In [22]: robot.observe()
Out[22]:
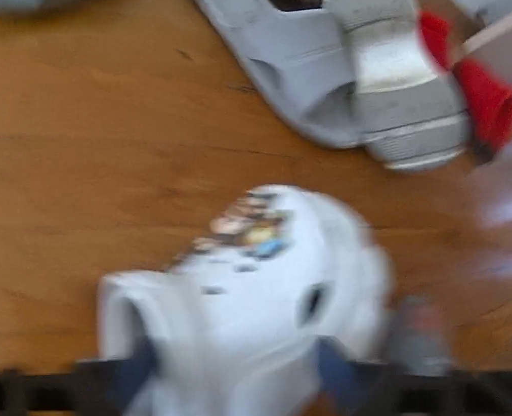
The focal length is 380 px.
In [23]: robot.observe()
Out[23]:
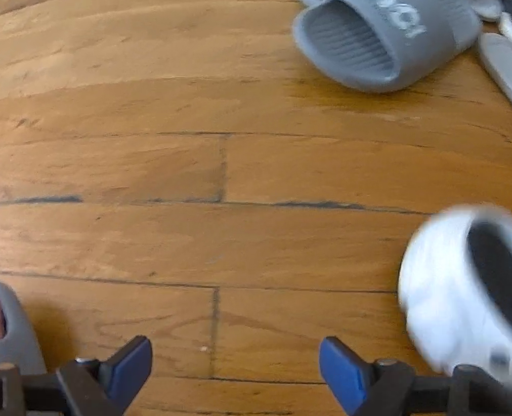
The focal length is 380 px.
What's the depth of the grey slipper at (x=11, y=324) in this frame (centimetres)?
21 cm
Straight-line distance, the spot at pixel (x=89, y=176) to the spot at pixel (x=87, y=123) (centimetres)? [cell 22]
5 cm
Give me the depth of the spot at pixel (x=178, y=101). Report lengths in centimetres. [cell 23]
34 cm
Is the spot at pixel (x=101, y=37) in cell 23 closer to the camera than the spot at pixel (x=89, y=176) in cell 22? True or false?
false
